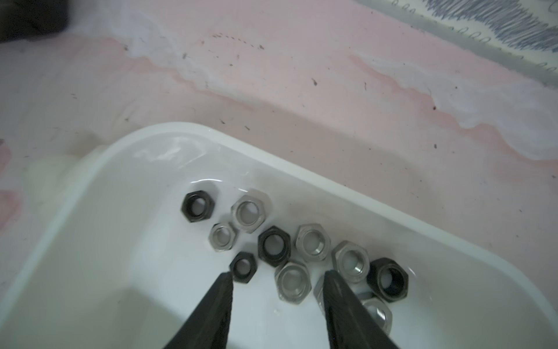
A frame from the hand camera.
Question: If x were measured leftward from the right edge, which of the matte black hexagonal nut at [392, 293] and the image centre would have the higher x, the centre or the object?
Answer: the centre

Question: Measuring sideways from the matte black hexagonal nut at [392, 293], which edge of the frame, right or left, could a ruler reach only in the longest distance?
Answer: left

